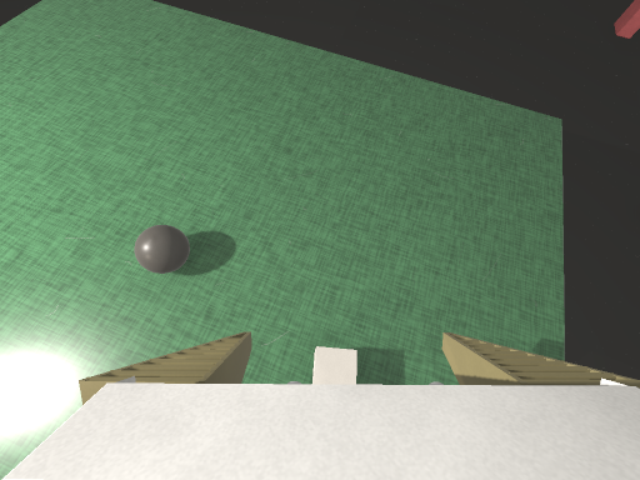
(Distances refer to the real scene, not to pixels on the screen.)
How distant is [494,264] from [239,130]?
12.58 inches

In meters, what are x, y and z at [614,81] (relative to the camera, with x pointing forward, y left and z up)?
(1.450, -1.463, 0.786)

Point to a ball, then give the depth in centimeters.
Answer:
[161,249], 23.7 centimeters

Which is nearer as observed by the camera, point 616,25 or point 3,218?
point 3,218

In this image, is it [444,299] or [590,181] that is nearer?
[444,299]

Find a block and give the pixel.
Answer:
(334, 366)

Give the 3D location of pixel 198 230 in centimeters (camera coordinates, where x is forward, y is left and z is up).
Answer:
(29.0, 12.1, 0.9)

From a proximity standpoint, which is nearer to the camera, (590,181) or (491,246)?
(491,246)

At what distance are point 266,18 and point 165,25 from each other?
1.362 metres

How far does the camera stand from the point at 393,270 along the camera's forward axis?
284 mm

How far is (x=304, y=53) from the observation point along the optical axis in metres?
0.426

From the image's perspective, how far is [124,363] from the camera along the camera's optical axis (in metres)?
0.234

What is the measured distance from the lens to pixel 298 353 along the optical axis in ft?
0.806

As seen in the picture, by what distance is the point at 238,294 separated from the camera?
0.264m

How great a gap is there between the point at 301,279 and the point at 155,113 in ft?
0.912

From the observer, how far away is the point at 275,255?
0.283 meters

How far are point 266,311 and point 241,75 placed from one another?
1.061 feet

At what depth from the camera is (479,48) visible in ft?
4.950

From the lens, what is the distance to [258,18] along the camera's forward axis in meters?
1.509
